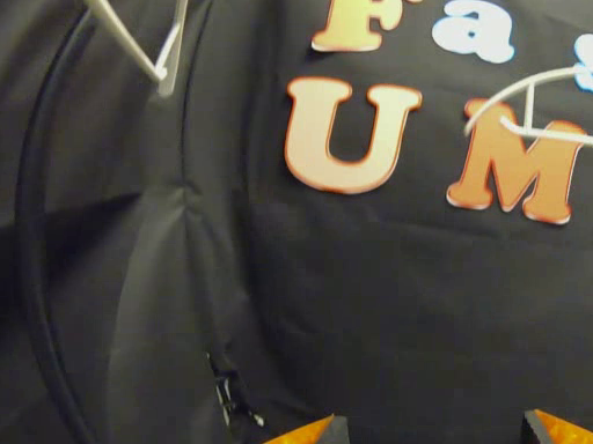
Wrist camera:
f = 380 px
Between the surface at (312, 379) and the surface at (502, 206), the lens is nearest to the surface at (502, 206).
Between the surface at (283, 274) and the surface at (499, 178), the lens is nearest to the surface at (499, 178).
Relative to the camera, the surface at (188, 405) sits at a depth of 72.2 cm.
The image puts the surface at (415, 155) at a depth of 73.8 cm.
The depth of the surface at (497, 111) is 69.5 cm.
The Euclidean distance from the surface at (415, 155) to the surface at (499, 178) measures 19.0 cm.
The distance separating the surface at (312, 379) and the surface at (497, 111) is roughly 83.2 cm.
